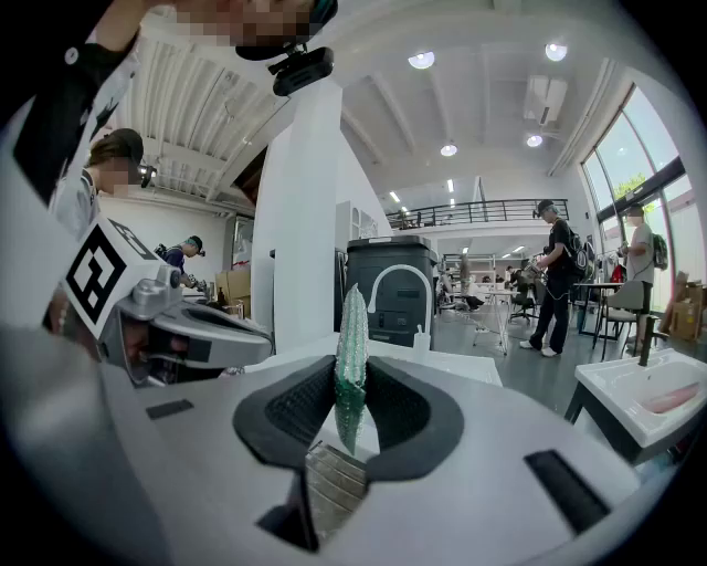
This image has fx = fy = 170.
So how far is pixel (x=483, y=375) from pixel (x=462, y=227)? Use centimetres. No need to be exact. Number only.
608

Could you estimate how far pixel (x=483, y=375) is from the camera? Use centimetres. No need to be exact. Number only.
40

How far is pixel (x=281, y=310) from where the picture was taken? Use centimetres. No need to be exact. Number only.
78

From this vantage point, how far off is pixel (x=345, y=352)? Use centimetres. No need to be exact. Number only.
10

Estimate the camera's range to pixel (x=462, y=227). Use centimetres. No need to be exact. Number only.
504

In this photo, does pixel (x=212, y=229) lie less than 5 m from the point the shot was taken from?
yep

